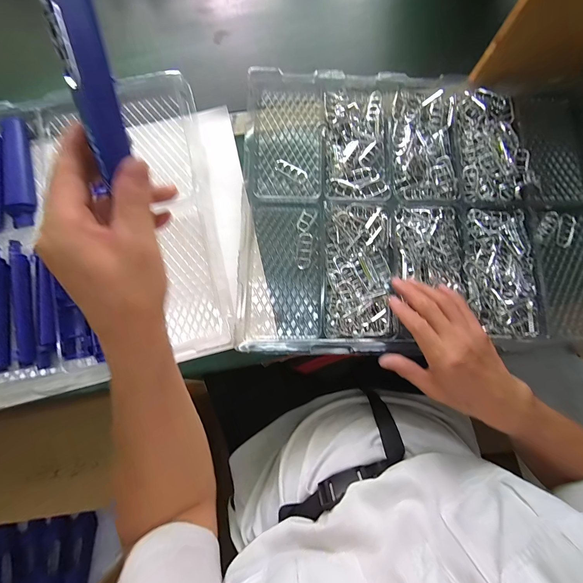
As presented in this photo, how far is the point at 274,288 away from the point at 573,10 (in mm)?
587

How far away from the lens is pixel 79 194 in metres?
0.218

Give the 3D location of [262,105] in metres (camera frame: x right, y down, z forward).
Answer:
(-0.046, -0.302, 0.472)

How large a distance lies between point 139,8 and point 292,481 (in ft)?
2.985

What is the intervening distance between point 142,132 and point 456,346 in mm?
533

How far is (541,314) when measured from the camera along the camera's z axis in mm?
402

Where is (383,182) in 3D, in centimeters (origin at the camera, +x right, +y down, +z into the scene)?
(14.2, -16.9, 44.5)

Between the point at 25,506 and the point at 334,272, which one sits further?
the point at 25,506

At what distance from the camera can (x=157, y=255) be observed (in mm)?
239

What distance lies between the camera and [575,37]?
0.379 metres

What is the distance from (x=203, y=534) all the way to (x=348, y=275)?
0.322m

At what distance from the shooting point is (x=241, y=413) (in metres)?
0.635

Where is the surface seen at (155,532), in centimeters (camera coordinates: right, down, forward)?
(-12.3, 21.9, 32.0)

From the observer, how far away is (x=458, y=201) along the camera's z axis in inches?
16.45

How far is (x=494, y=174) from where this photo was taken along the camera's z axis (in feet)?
1.349

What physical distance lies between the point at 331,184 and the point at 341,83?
0.566 ft

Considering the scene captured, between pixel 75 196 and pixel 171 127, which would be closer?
pixel 75 196

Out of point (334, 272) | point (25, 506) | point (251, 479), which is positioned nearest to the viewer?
point (334, 272)

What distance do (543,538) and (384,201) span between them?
0.373 meters

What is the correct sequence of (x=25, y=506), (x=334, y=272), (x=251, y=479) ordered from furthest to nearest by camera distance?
(x=25, y=506) → (x=251, y=479) → (x=334, y=272)

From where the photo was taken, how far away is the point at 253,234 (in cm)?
45.1

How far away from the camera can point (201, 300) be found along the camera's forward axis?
0.453 meters

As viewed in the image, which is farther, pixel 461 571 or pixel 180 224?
pixel 180 224
